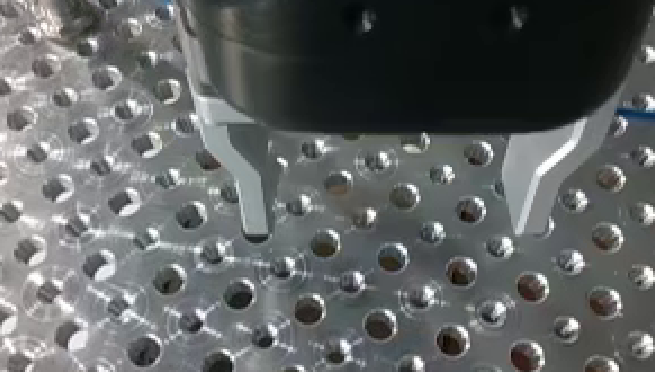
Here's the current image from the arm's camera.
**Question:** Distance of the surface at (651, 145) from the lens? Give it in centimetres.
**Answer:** 21.3 cm

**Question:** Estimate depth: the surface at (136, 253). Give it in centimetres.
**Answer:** 19.6 cm

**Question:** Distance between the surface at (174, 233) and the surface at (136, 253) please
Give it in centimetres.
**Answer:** 1.2 cm

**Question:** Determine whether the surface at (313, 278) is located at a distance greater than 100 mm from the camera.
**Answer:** yes

